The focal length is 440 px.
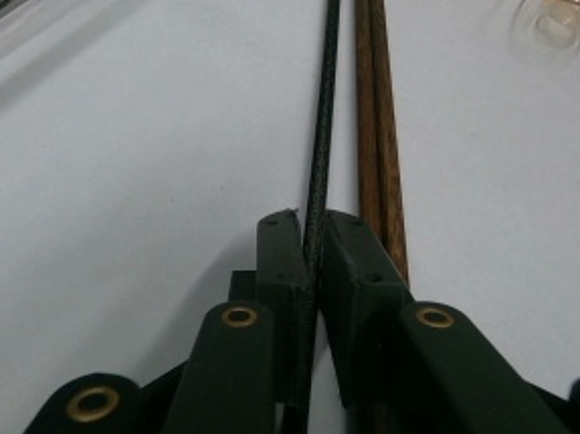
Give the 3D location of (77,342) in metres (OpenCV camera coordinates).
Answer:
(-0.051, 0.030, 0.102)

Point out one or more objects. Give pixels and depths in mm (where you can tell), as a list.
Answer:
- black chopstick (322, 130): 137 mm
- brown wooden chopsticks (374, 107): 143 mm
- clear amber plastic baby spoon (578, 7)

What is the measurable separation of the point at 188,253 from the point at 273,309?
0.152 feet

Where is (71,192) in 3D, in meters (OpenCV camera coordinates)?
(-0.061, -0.007, 0.119)

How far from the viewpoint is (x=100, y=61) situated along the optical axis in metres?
0.141

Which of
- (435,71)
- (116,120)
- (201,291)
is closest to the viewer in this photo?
(201,291)

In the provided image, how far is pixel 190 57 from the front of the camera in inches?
5.74

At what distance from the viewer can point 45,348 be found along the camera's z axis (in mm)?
101

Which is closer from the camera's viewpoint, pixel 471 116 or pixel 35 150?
pixel 35 150

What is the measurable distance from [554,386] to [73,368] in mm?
117

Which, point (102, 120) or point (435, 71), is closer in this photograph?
point (102, 120)

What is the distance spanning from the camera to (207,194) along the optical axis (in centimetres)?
12.4

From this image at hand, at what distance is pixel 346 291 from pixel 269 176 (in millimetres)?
58

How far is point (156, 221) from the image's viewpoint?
118 mm

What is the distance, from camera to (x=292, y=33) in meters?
0.155

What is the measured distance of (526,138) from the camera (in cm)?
14.6

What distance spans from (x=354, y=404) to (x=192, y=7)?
142 millimetres

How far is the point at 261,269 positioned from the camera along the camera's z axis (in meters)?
0.079
